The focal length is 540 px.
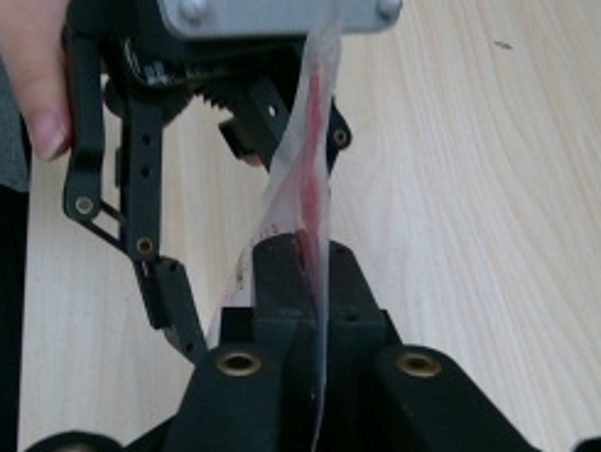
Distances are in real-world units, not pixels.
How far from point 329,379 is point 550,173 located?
0.39 meters

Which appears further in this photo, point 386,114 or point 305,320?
point 386,114

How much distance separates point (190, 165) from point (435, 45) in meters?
0.23

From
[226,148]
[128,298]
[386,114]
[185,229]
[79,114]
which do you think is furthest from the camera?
[386,114]

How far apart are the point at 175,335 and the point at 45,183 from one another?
24.7cm

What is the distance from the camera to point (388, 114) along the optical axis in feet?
1.39

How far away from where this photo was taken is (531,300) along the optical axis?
0.38 metres

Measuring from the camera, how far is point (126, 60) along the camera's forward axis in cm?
15.8

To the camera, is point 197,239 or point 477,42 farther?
point 477,42

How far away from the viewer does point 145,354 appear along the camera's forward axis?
0.33m

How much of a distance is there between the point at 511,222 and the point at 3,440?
404 millimetres

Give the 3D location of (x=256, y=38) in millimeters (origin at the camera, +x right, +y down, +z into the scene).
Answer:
(-13, -52, 150)

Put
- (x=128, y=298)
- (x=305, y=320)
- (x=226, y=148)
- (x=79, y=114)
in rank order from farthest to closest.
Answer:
(x=226, y=148), (x=128, y=298), (x=79, y=114), (x=305, y=320)

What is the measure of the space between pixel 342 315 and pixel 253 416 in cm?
2.5

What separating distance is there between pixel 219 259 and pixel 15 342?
177mm

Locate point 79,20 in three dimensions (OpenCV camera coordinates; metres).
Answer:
(-0.065, -0.061, 0.154)

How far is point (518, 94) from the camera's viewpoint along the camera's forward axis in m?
0.45

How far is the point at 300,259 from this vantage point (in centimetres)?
9.8

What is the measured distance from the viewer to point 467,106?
1.425 ft

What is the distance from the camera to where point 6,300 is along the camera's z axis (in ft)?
1.29

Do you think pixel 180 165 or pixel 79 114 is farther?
pixel 180 165

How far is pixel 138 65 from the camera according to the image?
6.20 inches

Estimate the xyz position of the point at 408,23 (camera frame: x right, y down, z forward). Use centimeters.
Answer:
(8.9, -16.9, 46.1)
